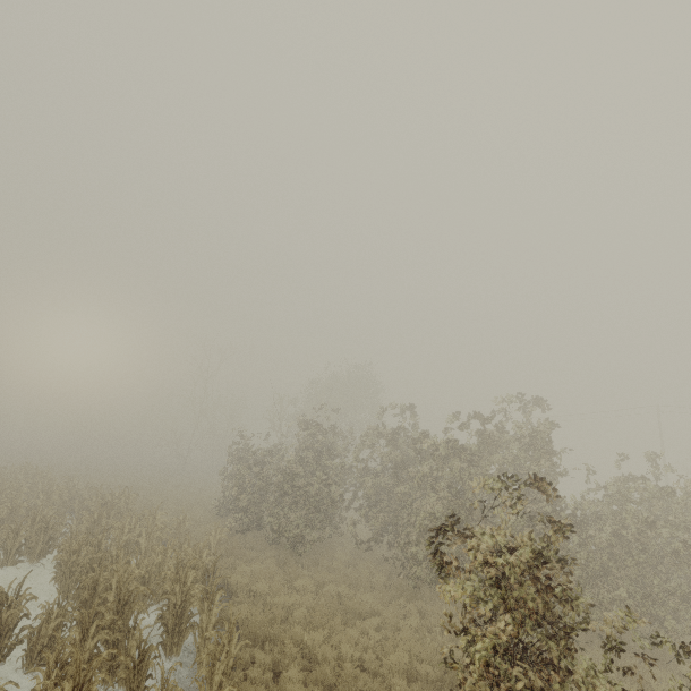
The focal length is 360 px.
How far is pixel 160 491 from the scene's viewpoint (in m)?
26.1

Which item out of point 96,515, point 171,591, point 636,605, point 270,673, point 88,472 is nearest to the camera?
point 270,673

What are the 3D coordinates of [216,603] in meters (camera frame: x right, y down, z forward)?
(-2.84, 5.73, 8.08)

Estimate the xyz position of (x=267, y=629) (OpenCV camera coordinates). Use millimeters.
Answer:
(-1913, 7048, 9033)

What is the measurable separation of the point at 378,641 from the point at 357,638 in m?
0.86

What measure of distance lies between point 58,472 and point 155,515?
2152 cm

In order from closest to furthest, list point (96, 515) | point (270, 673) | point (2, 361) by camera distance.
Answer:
point (270, 673) < point (96, 515) < point (2, 361)

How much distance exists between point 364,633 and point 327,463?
22.1ft

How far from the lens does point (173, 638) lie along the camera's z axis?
27.1ft

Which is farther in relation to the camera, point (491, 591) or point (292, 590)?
point (292, 590)

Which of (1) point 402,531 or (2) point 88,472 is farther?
(2) point 88,472

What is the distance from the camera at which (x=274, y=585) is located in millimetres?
11429

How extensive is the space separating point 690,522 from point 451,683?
9.39 meters

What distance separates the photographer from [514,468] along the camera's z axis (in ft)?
45.7

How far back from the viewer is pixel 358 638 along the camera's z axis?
9.18 m

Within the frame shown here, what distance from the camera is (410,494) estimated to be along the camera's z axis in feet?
51.1

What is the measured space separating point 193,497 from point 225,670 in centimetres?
2238

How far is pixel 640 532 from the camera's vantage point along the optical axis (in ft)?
36.6

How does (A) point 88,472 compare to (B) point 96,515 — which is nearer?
(B) point 96,515

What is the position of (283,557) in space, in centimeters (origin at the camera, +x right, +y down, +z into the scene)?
(-254, 884, 1508)
